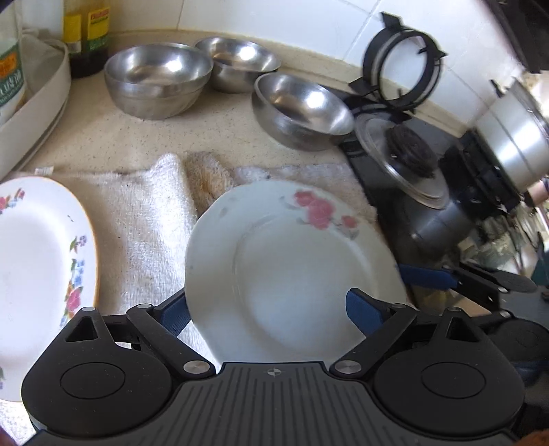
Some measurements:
the point at (212, 94) depth ... 28 cm.
depth reading for the point at (353, 207) ... 25 cm.
real distance the point at (161, 335) to the point at (290, 173) ... 20 cm.
the point at (290, 173) depth (from camera) ... 24 cm.
the point at (454, 177) z distance from camera ... 42 cm.
far object the point at (161, 335) vs the point at (307, 57) ... The point at (307, 57).
